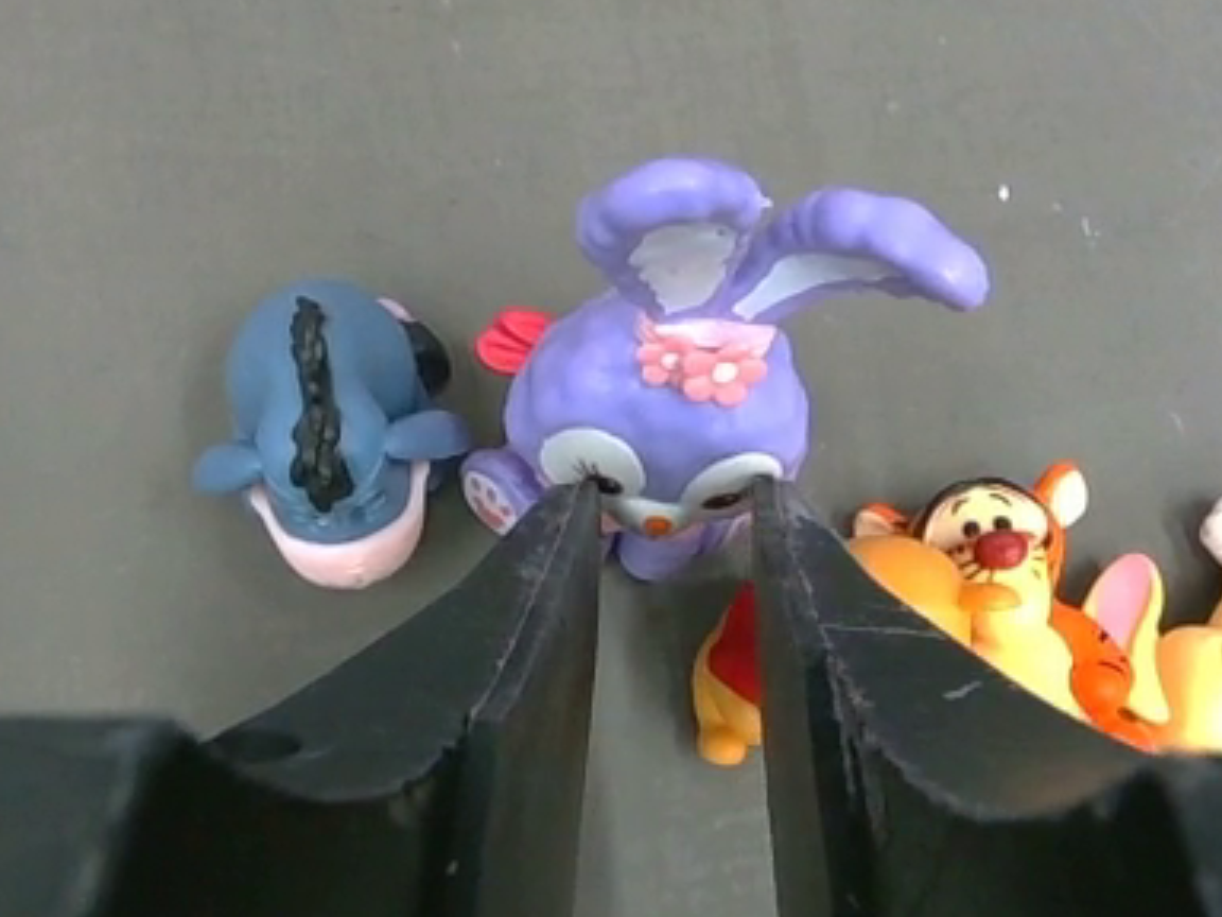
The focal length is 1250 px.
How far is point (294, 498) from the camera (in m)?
0.14
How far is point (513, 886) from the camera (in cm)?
7.6
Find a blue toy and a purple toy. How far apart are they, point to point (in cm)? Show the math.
Blue toy: at (338, 453), depth ≈ 14.3 cm
Purple toy: at (663, 396), depth ≈ 13.6 cm
Offset across the image ≈ 3.8 cm
Depth offset = 14.3 - 13.6 = 0.7 cm
Distance = sqrt(offset across the image^2 + depth offset^2) = sqrt(3.8^2 + 0.7^2) = 3.9 cm
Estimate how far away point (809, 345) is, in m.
0.20
